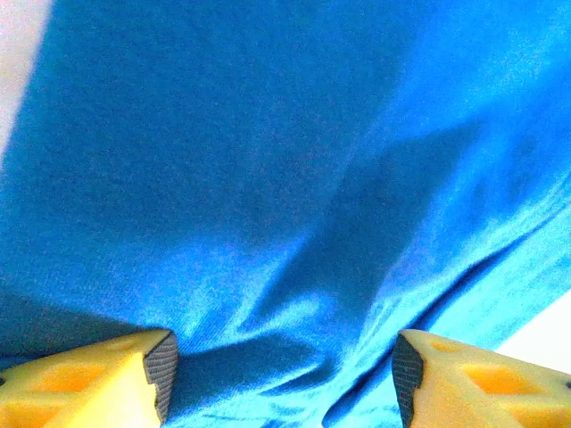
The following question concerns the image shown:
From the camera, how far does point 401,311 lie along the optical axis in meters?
0.12

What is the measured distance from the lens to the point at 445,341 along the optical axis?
0.08m

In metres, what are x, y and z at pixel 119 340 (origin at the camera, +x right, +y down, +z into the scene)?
(-0.037, 0.029, 0.081)

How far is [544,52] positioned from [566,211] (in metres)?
0.07

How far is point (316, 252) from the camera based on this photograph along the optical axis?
0.09m

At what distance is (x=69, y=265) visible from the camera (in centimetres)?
6.8

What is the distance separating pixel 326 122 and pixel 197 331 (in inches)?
2.36

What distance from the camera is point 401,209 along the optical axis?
0.317 feet

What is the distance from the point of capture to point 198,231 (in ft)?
0.24

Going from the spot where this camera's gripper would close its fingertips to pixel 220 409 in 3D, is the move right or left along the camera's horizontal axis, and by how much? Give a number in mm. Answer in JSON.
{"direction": "left", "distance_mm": 18}

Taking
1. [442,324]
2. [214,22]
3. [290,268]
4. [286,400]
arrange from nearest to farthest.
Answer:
[214,22], [290,268], [286,400], [442,324]

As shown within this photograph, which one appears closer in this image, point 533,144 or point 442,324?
point 533,144

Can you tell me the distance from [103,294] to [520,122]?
119mm

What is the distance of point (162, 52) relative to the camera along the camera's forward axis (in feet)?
0.18

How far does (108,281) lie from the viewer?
0.07 m

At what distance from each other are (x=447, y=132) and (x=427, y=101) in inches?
0.52

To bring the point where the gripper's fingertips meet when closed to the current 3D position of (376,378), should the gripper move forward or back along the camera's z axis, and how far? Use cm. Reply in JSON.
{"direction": "forward", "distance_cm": 4.4}

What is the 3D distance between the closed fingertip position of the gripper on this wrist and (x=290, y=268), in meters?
0.02

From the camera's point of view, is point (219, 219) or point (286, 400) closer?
point (219, 219)

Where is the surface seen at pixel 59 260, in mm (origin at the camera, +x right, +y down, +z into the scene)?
(-42, 8, 67)

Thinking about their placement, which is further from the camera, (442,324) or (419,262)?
(442,324)

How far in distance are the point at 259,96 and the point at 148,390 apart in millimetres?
68

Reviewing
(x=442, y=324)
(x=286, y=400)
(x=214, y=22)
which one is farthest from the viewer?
(x=442, y=324)

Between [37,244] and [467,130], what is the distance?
0.339 feet

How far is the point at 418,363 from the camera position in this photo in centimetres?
7.7

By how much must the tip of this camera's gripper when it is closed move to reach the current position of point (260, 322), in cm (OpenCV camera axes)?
(-0.6, -0.6, 0.2)

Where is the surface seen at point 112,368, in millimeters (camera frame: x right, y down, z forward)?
(-33, 30, 68)
